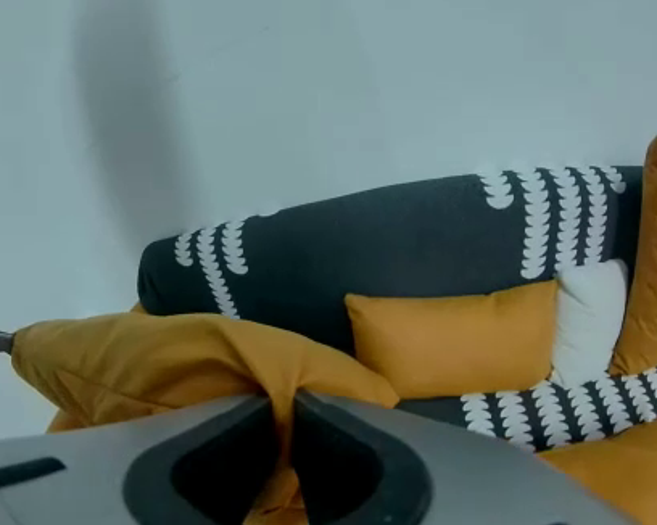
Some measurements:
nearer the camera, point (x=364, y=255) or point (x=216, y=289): point (x=364, y=255)
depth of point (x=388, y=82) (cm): 31.5
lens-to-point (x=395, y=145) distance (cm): 37.0
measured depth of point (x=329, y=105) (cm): 34.1
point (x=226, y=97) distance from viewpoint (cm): 33.4
